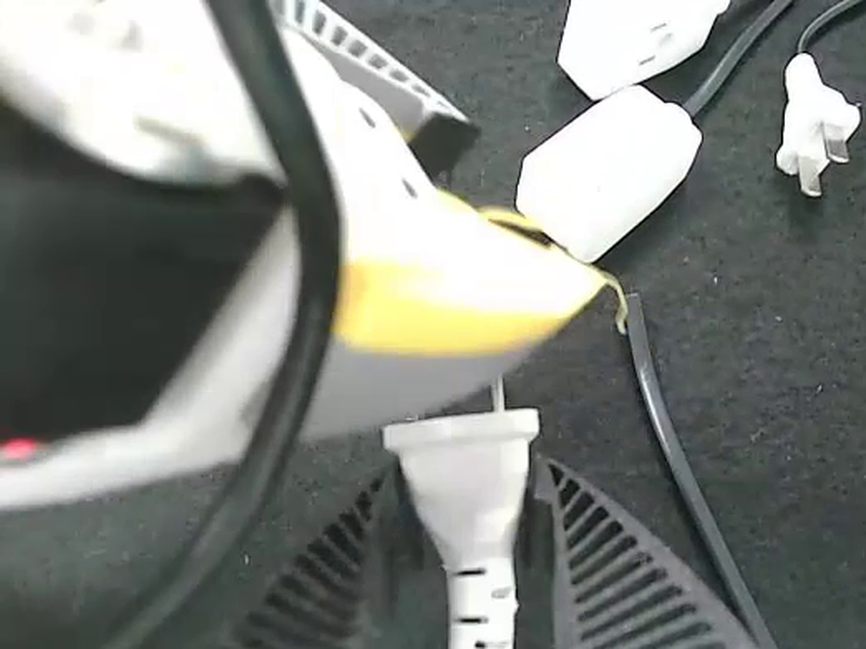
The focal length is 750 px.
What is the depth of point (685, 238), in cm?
22.0
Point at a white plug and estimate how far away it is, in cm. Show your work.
Location: (614, 165)
Opposite edges: (541, 225), (678, 106)
Span in the image = √((678 − 541)² + (225 − 106)²) = 181 px
Real span ≈ 5.2 cm
Depth = focal length × real span / span in the image = 750 × 5.2 / 181 = 21.5 cm
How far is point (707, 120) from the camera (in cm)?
23.6
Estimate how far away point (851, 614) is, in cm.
18.3
